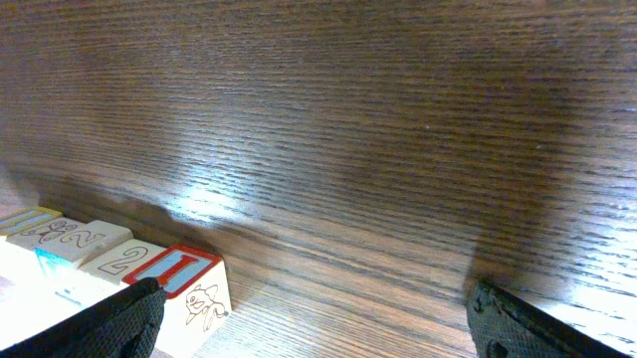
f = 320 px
Q: How far left or right should I steer the arm to line up with the pale block @ (x=189, y=269)? Write numbers in words.
A: Left by five centimetres.
Q: how much further does the gripper need to advance to be level with the pale block @ (x=189, y=269)
Write numbers in words.
A: Three centimetres.
